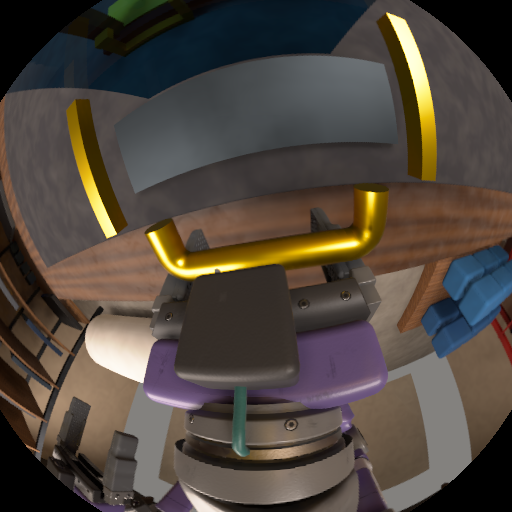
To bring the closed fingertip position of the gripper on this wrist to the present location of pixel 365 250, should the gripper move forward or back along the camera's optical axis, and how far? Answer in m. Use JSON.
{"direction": "back", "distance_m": 0.079}

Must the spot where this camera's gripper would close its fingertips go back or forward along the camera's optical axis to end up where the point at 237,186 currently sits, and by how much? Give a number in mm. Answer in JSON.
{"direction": "forward", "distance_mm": 30}

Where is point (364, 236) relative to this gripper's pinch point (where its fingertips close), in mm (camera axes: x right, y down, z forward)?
(51, 13, -82)

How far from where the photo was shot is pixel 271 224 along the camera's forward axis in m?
0.23

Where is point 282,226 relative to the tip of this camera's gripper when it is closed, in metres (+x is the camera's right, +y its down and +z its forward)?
(0.033, -0.016, 0.074)

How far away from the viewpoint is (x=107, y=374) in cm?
289.9

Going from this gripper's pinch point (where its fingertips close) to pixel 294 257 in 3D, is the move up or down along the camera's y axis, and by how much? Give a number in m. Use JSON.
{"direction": "down", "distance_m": 0.023}

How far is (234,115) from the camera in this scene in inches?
5.31

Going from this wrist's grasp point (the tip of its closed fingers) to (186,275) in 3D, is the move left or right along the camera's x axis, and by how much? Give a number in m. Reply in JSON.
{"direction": "left", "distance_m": 0.039}

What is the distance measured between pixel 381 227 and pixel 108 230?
15.0cm

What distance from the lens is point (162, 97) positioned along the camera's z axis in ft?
0.39

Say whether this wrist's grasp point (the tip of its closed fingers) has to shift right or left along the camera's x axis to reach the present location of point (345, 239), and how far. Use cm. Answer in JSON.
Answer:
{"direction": "right", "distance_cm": 4.2}

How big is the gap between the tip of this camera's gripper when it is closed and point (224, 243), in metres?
0.10

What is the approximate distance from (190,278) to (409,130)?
142mm

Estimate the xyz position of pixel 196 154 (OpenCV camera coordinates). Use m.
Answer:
(-0.061, -0.105, 0.158)

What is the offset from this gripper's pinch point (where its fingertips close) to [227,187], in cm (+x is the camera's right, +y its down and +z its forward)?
(-3.3, -5.4, 3.1)

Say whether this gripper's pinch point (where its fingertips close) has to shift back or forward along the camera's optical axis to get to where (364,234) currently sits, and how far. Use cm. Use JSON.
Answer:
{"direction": "back", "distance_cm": 8.2}

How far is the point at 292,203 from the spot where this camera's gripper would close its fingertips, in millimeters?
82

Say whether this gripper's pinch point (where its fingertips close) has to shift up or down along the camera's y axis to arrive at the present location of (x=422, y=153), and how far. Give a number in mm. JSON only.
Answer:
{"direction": "up", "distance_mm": 26}
